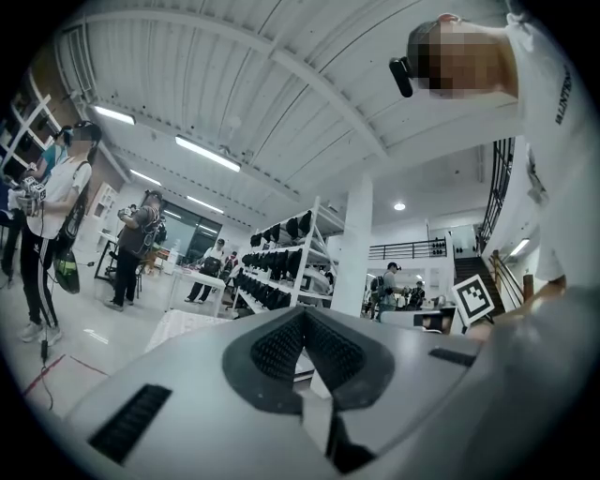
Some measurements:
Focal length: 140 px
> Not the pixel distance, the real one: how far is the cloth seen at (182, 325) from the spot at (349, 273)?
~143 cm.
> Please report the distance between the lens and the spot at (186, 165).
~260 cm.
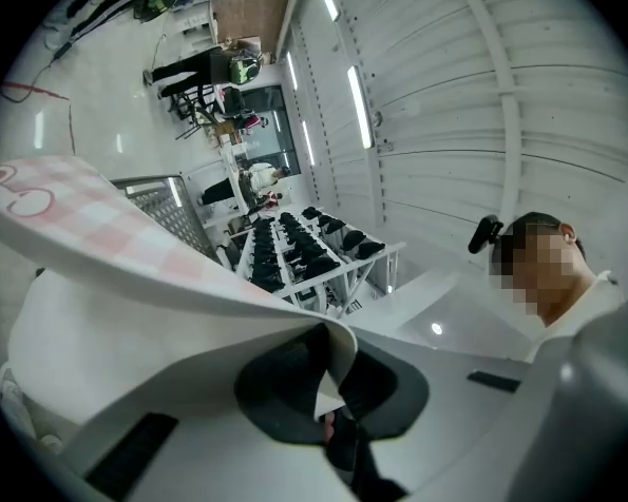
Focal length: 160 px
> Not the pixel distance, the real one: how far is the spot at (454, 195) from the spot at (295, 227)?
~194 cm.
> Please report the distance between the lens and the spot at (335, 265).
~114 cm.
